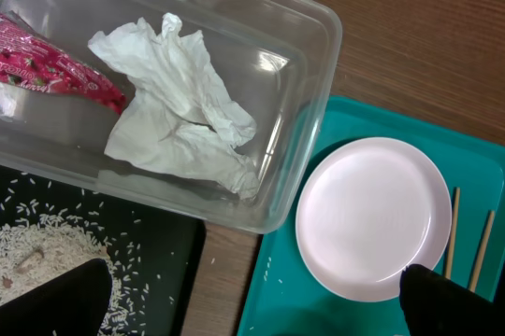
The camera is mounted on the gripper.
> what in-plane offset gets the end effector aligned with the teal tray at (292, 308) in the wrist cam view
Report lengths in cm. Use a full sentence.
Move 4.1 cm right and 23.0 cm down to align with the teal tray at (292, 308).
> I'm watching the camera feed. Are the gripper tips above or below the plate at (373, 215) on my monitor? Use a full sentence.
The gripper tips appear below the plate at (373, 215) in the photo.
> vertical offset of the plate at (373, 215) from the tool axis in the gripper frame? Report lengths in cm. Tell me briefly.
Shift 13.4 cm down.
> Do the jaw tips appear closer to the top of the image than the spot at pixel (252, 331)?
Yes.
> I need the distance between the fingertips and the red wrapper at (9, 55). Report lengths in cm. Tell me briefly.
Estimated at 31.6 cm.
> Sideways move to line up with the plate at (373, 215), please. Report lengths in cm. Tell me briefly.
Just about 13.7 cm right.
